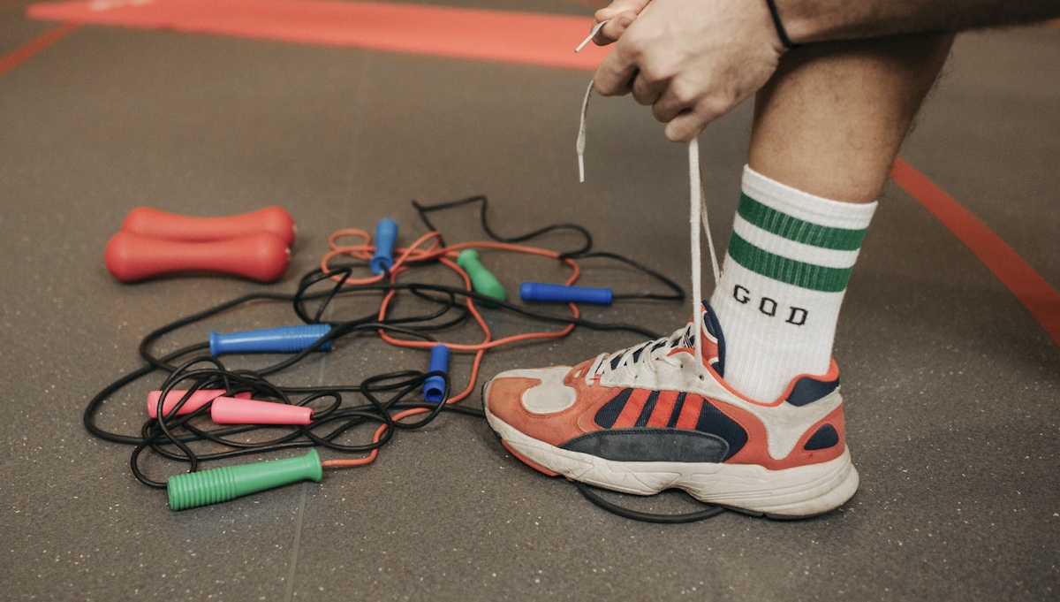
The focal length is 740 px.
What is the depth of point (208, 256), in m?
1.141
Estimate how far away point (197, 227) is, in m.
1.202
